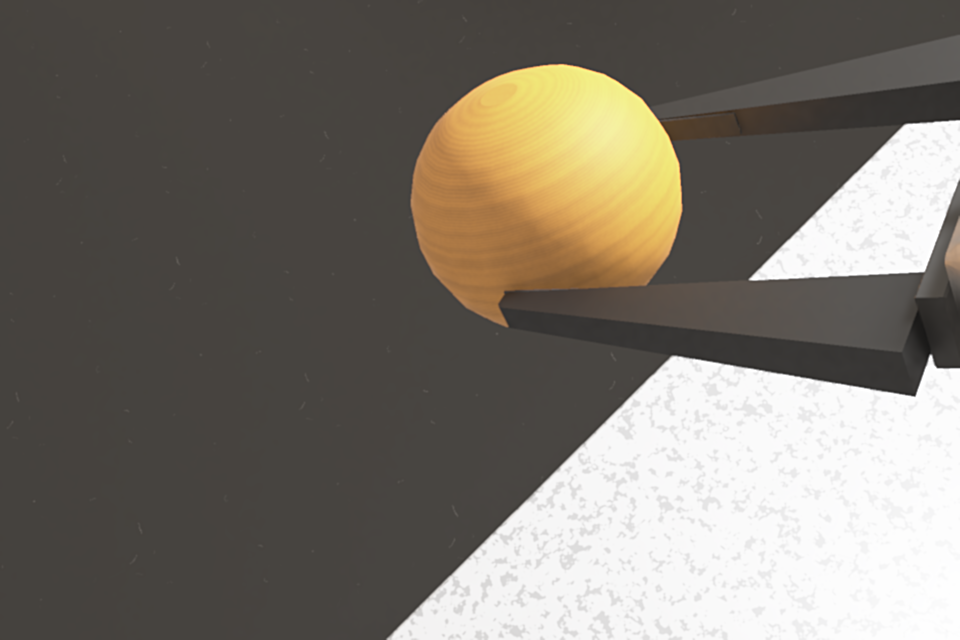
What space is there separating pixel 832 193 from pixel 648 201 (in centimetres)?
160.5

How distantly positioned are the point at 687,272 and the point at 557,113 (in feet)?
5.046

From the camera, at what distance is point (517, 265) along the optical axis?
1.080 ft

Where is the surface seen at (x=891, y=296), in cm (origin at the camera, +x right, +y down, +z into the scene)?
(7.9, -0.5, 27.4)

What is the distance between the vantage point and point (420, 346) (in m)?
1.852

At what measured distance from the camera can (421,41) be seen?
2.125m

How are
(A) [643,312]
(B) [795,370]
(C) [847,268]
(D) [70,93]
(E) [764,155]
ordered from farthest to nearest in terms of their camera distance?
(D) [70,93]
(E) [764,155]
(C) [847,268]
(A) [643,312]
(B) [795,370]

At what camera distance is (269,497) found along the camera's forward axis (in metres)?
1.773

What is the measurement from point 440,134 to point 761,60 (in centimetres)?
174.1

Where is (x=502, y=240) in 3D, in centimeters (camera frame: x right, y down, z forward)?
(0.5, -1.8, 32.8)

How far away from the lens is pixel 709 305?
0.971 feet

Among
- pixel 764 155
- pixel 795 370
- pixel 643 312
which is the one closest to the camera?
pixel 795 370

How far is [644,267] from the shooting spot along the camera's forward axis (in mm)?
340

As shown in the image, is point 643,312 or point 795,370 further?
point 643,312

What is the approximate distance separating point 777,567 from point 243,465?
1.206m

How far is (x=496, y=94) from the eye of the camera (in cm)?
34.1

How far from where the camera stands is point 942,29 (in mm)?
1985

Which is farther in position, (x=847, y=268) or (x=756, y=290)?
(x=847, y=268)

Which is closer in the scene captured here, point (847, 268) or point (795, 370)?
point (795, 370)

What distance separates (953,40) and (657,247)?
3.36 inches

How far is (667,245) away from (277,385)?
154.4 cm

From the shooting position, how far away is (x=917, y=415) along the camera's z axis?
2.331 ft

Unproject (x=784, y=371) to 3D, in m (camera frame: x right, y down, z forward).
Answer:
(0.061, 0.010, 0.284)
